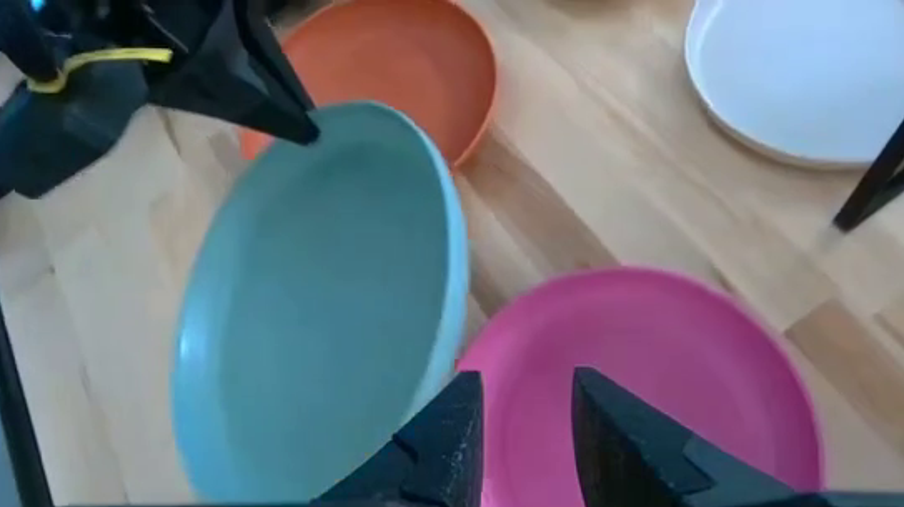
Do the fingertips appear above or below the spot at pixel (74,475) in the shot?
above
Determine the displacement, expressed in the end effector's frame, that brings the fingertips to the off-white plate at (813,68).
21.7 cm to the right, 7.6 cm up, 29.8 cm forward
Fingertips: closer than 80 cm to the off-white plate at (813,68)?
yep
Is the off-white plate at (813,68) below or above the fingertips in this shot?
above
